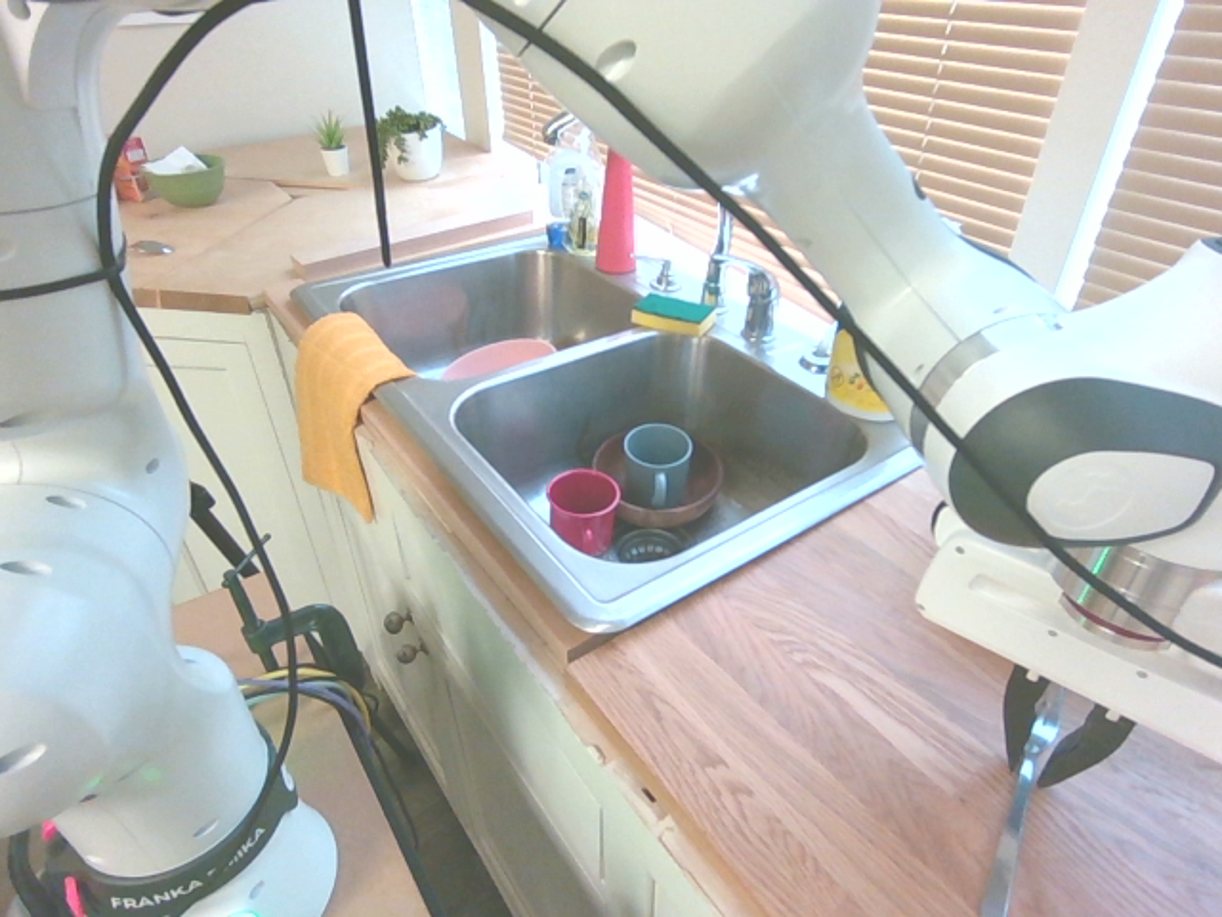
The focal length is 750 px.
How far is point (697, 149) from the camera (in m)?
0.237
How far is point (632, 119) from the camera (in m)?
0.230
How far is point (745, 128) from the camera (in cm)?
23.0
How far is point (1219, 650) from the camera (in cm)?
34.6
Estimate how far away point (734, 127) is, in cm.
22.8
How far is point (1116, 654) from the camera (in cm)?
39.8
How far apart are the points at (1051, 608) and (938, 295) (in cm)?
19.0
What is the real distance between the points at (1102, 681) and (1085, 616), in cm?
4.9
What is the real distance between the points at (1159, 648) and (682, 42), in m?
0.381
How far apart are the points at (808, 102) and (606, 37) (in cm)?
6.7
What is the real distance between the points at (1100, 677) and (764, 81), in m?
0.374
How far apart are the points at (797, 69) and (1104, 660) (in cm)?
35.9
